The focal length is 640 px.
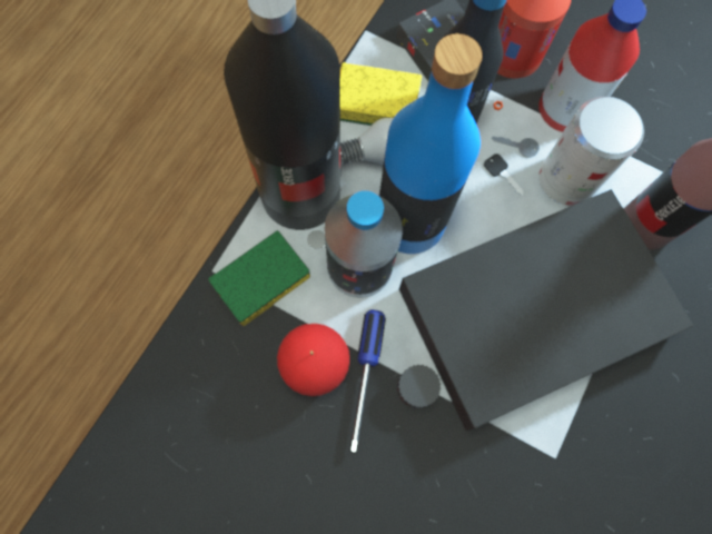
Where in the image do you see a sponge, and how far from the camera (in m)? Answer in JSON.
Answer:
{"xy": [375, 92], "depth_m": 0.714}

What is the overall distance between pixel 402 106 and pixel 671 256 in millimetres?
335

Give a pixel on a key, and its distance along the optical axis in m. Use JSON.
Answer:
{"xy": [522, 146], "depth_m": 0.727}

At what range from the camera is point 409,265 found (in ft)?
2.255

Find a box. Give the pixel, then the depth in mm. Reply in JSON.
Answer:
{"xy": [541, 308], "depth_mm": 629}

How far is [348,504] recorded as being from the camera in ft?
2.025

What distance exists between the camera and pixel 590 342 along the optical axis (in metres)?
0.621

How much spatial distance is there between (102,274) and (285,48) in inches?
39.54

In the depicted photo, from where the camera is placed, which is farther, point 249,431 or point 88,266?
point 88,266

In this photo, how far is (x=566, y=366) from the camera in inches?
24.14

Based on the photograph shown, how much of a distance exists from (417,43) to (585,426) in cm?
45.3

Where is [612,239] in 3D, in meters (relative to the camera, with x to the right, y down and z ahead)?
(0.260, -0.028, 0.651)

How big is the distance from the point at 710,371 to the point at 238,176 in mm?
991

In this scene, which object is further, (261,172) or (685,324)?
(685,324)

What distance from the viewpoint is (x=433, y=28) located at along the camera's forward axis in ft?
2.431

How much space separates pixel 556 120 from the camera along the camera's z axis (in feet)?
2.369

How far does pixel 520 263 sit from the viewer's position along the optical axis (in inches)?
25.28

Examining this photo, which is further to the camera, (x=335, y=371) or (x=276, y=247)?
(x=276, y=247)

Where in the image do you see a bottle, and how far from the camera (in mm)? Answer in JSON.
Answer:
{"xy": [362, 244], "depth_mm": 550}

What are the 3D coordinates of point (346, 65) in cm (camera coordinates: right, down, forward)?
(-1.1, -22.7, 72.3)

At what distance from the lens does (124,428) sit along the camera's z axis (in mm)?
633
